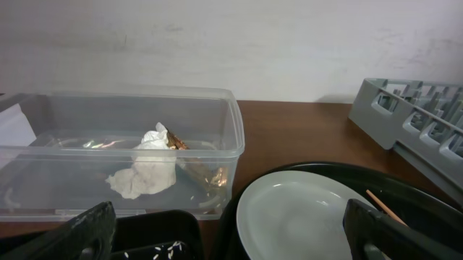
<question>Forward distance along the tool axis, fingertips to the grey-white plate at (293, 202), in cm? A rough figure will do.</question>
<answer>Ignoring sideways offset, the grey-white plate at (293, 202) is ahead of the fingertips along the approach axis by 18 centimetres.</answer>
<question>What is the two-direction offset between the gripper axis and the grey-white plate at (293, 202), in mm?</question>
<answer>The in-plane displacement from the gripper axis to the grey-white plate at (293, 202) amounts to 85 millimetres to the right and 160 millimetres down.</answer>
